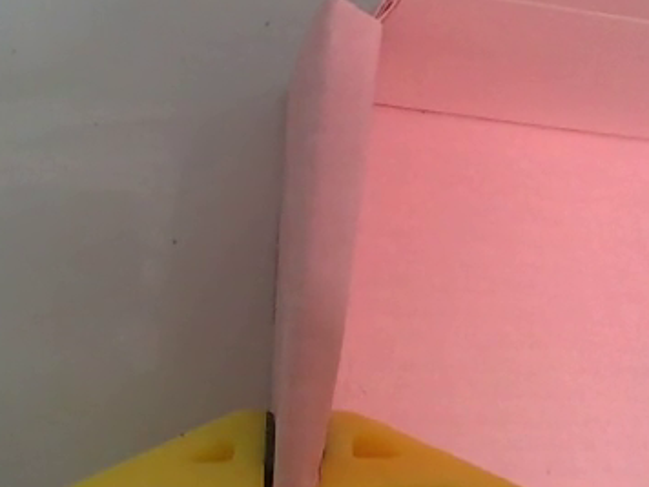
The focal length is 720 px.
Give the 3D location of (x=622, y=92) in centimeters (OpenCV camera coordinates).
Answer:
(4.3, -2.2, 10.5)

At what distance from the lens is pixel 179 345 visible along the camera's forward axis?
0.10 m

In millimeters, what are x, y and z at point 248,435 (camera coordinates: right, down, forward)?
(-9, 22, 85)

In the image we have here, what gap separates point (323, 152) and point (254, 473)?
0.111 ft

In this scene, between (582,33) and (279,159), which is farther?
(279,159)

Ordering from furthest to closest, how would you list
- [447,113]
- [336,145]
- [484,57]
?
[447,113]
[484,57]
[336,145]

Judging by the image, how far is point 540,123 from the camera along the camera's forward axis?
0.12 meters

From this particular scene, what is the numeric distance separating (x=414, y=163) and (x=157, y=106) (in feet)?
0.14

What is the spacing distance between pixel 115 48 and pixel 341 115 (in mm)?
45

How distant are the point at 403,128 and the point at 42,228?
5.7 cm

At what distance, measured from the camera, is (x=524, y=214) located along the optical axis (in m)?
0.12

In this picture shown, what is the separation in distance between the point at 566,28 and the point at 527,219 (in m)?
0.04

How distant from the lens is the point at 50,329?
0.323 feet

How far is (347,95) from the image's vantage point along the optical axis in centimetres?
7.5

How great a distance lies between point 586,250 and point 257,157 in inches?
2.19

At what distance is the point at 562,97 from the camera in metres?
0.11

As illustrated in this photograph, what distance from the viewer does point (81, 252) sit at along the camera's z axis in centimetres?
10.0

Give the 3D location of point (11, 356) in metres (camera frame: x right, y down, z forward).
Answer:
(-0.043, 0.015, 0.097)

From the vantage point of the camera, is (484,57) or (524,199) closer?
(484,57)

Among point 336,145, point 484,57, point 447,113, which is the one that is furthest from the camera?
point 447,113

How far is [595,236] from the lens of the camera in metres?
0.12

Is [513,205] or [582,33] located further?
[513,205]

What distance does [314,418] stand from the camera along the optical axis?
7.6cm
